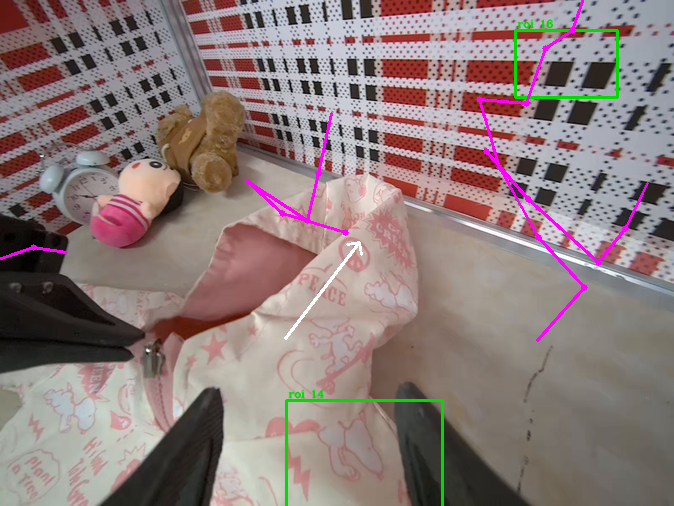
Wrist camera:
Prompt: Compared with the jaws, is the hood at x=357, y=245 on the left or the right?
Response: right

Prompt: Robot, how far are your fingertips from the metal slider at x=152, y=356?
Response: 0.105 m

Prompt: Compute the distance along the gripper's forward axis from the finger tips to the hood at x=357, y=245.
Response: 0.161 m

